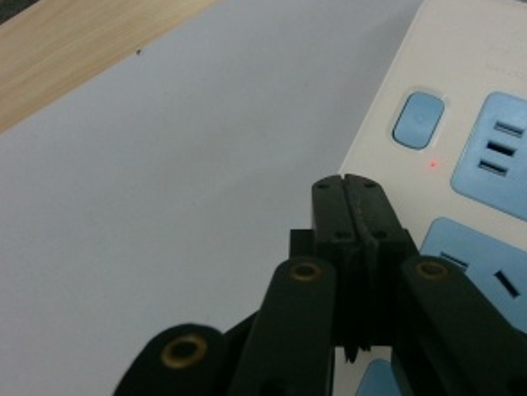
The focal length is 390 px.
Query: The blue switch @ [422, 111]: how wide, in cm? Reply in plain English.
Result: The blue switch @ [422, 111] is roughly 1.1 centimetres across.
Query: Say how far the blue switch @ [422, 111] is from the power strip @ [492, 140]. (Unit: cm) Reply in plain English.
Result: The Euclidean distance from the blue switch @ [422, 111] to the power strip @ [492, 140] measures 2.2 centimetres.
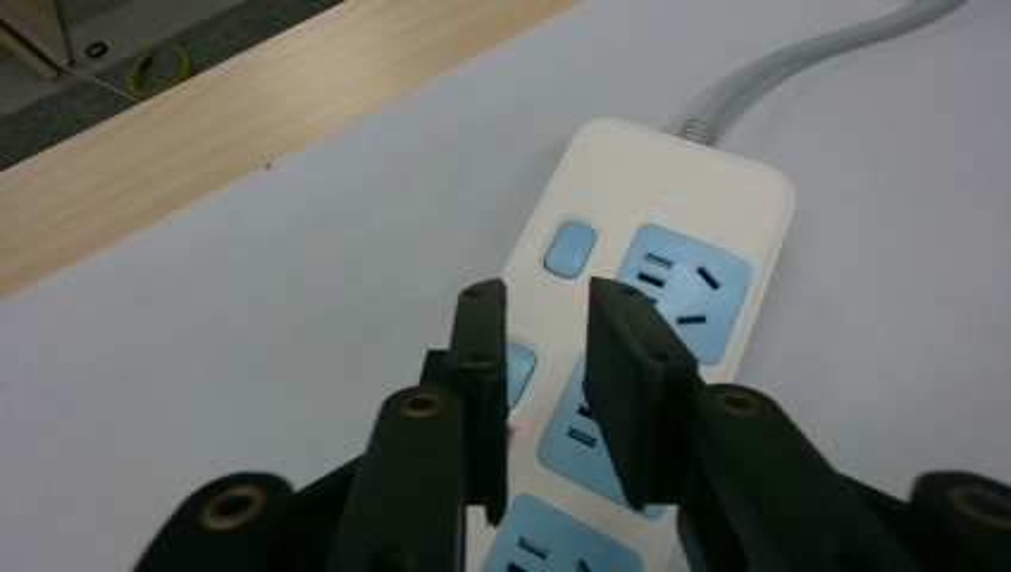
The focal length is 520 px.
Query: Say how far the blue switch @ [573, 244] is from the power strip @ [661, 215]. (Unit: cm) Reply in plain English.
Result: The Euclidean distance from the blue switch @ [573, 244] to the power strip @ [661, 215] measures 2.8 centimetres.
